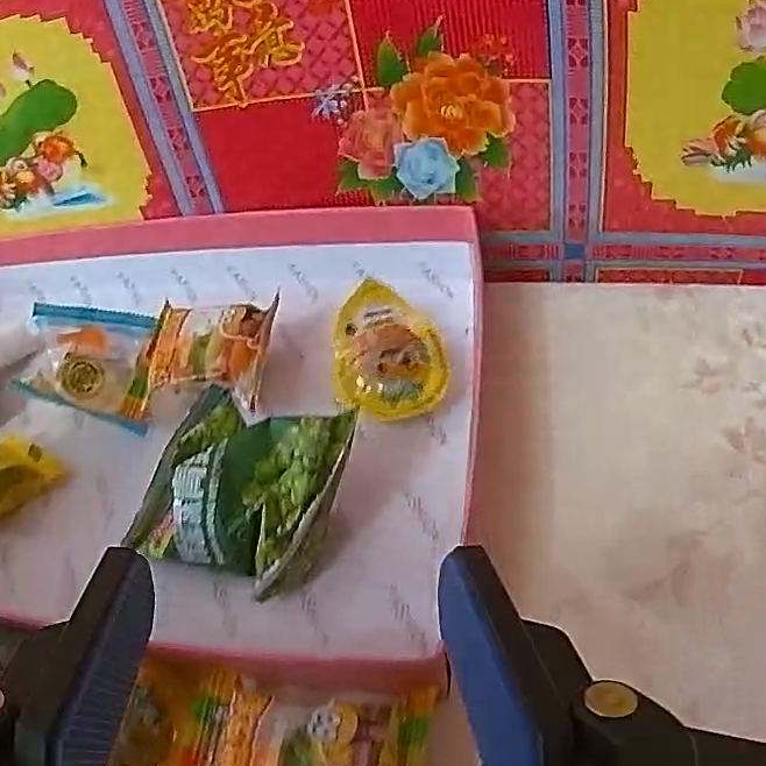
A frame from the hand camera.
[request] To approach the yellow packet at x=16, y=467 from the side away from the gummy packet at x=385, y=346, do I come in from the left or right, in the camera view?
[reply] left
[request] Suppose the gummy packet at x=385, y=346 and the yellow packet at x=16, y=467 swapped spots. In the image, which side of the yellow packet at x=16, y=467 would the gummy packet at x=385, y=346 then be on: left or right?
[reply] left
